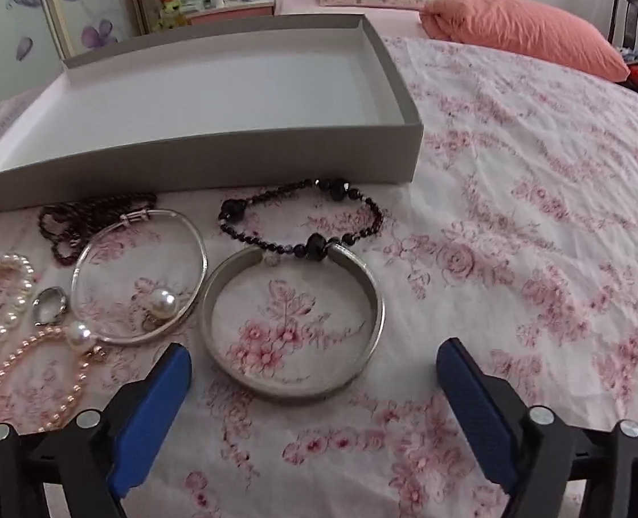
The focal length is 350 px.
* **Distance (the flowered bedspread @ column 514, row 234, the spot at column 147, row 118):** 0.248 meters.
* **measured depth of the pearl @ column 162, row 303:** 0.124 meters.
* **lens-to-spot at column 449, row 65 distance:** 0.273 meters.
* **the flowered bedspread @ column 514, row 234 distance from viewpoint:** 0.152 meters.
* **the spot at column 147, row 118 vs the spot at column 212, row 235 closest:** The spot at column 212, row 235.
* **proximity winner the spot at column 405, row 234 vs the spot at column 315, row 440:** The spot at column 315, row 440.
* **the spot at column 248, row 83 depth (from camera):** 0.240 meters.
